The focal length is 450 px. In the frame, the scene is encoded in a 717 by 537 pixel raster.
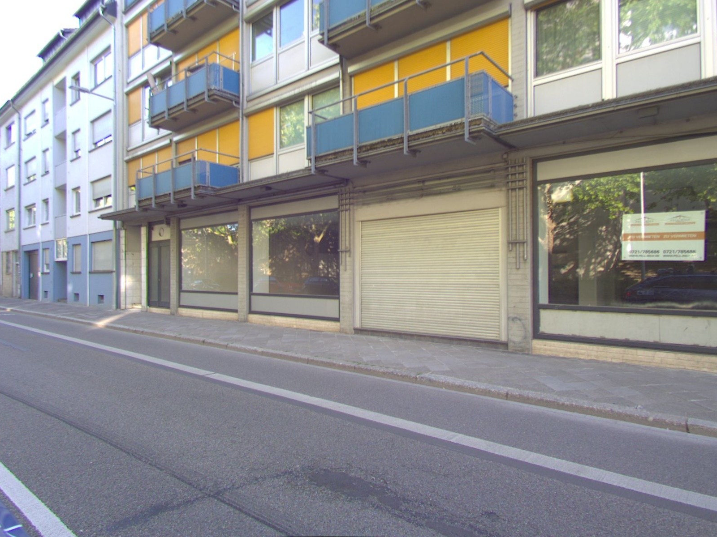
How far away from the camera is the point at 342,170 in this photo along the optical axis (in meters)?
9.54

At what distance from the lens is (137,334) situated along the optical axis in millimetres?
12320

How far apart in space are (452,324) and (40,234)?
26.1 metres

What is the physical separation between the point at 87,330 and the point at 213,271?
15.2 ft

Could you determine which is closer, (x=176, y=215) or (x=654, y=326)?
(x=654, y=326)

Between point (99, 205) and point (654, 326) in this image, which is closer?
point (654, 326)

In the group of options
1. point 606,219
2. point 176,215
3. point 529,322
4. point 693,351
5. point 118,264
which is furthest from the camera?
point 118,264

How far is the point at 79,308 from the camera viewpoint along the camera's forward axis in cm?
2060

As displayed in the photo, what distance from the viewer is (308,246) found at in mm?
20631

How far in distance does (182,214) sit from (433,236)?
9.45m

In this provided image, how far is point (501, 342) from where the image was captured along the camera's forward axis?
830 cm

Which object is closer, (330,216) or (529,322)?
(529,322)

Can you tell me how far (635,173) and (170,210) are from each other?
13.1m

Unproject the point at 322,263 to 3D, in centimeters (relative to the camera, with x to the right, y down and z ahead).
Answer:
(-171, -24, 2139)

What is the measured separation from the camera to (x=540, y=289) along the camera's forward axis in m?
8.07

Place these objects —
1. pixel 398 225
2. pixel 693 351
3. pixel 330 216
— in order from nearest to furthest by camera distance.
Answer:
pixel 693 351, pixel 398 225, pixel 330 216

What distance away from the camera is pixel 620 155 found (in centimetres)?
723

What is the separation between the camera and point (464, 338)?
345 inches

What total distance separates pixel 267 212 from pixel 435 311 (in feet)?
18.9

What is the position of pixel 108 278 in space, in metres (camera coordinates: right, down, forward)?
(-10.84, 0.43, 18.80)

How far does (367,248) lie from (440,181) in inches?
90.1

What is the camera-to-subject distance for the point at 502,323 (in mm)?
8364

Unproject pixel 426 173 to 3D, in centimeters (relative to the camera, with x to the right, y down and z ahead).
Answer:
(138, -189, 923)
